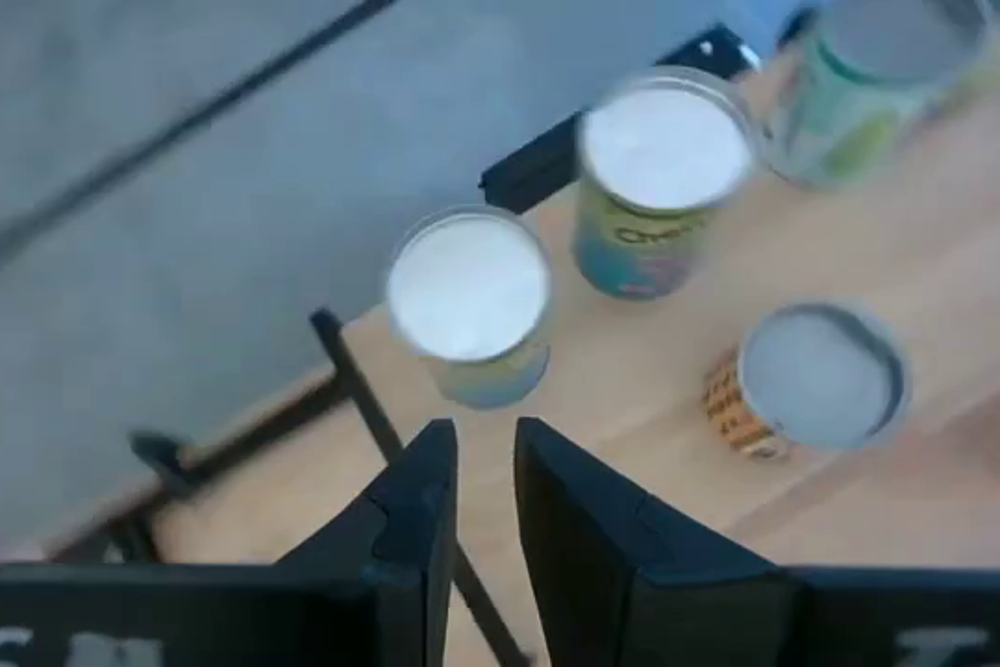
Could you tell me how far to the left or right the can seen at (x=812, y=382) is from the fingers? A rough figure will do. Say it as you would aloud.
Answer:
right: six inches
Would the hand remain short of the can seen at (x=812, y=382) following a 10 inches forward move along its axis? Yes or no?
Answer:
no
